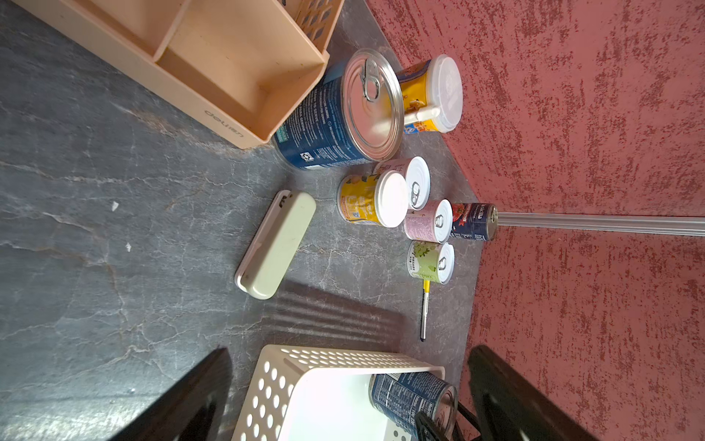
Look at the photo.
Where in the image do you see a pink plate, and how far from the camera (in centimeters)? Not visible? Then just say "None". None
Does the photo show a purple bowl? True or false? False
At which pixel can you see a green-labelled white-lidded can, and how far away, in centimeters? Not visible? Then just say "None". 431,263, 44.9 cm
